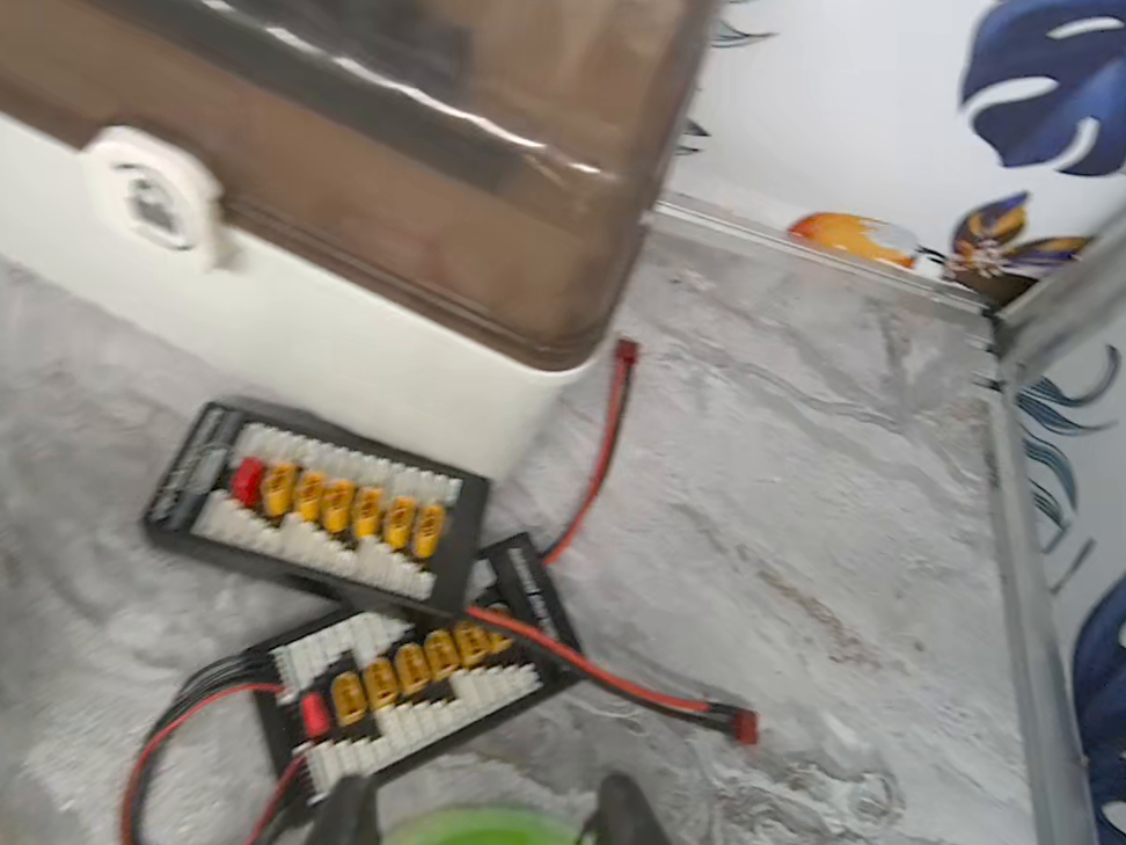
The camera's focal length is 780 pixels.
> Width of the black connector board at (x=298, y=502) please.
6.8 cm
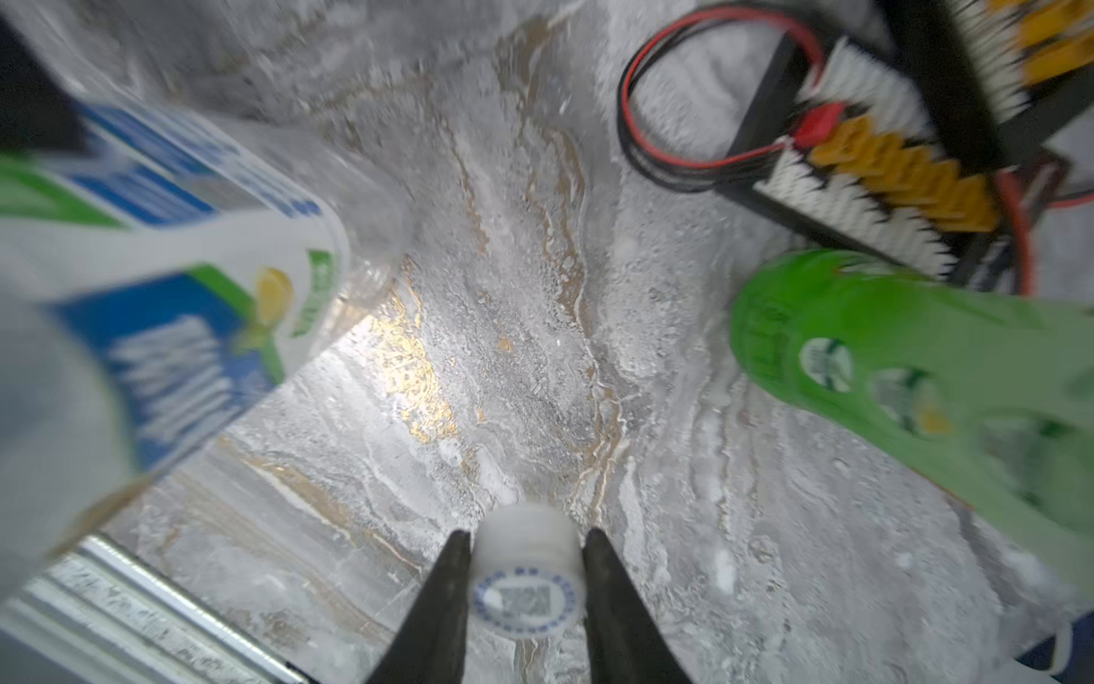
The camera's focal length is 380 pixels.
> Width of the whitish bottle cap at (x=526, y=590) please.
2.4 cm
